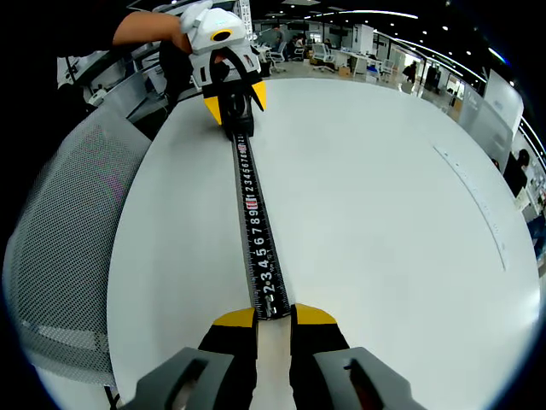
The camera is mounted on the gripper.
**Width of the tape measure please. Measure in centimeters.**
2.4

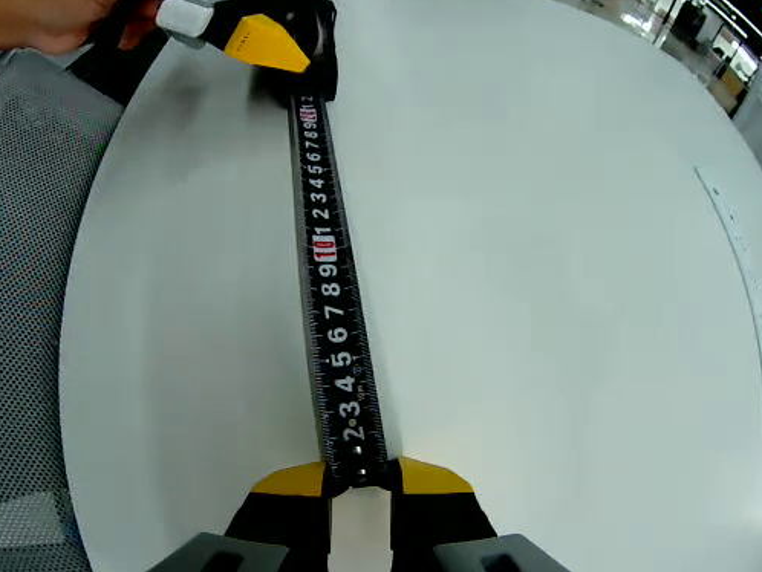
**Width of the black numbered steel blade please. Measure in centimeters.**
2.1

